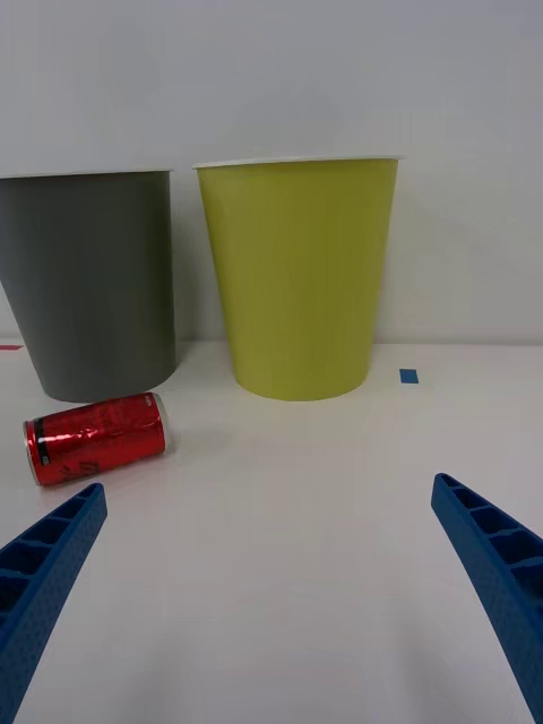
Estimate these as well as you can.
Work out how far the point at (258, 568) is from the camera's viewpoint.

26.9 centimetres

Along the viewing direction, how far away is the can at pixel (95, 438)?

34.0 centimetres

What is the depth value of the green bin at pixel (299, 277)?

40.2 centimetres

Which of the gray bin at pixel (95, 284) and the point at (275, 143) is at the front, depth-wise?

the gray bin at pixel (95, 284)

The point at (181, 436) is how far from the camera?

41.0 centimetres

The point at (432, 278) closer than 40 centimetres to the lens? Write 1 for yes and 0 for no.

0

